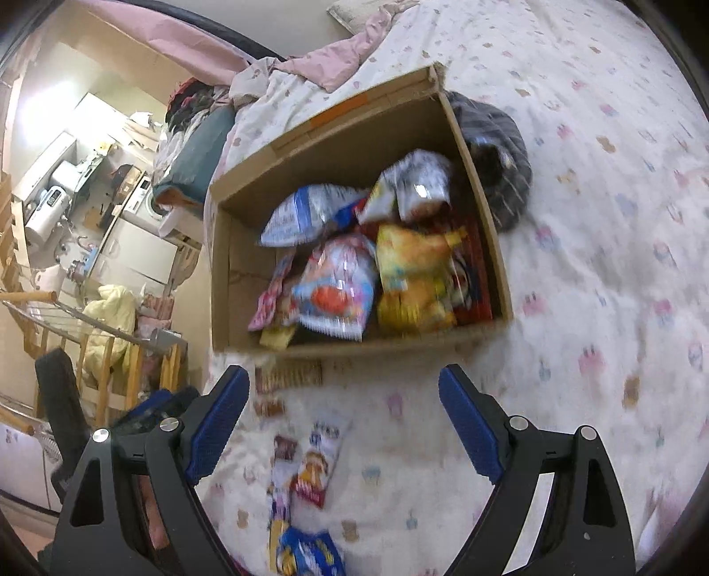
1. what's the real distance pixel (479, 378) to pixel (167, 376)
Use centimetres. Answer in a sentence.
The estimated distance from pixel (167, 376) to pixel (479, 378) is 162.3 centimetres.
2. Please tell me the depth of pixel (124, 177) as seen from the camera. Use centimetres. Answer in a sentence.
Looking through the camera, pixel (124, 177) is about 200.0 centimetres away.
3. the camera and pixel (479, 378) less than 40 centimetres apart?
yes
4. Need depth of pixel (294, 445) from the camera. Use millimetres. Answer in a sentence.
The range from the camera to pixel (294, 445) is 267 millimetres.
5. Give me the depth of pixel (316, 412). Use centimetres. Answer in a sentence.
Relative to the camera, pixel (316, 412) sits at a depth of 27.0 centimetres.
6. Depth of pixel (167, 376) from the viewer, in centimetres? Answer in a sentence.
The estimated depth of pixel (167, 376) from the camera is 129.2 centimetres.
